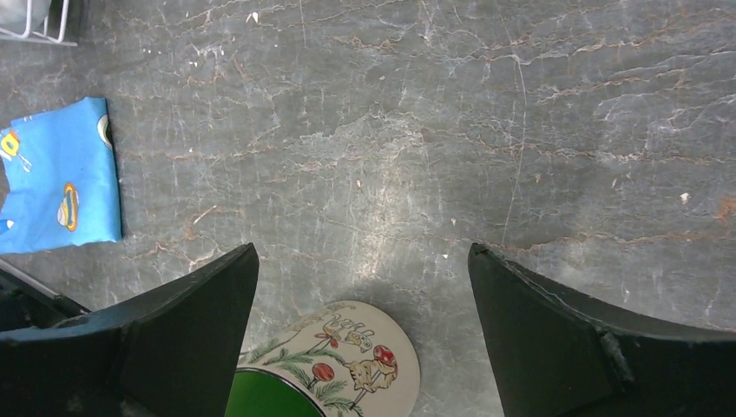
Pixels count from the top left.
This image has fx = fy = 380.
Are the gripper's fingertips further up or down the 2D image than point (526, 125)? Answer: down
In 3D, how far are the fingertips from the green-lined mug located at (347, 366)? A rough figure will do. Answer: around 9 cm
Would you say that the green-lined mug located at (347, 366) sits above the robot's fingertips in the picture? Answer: no
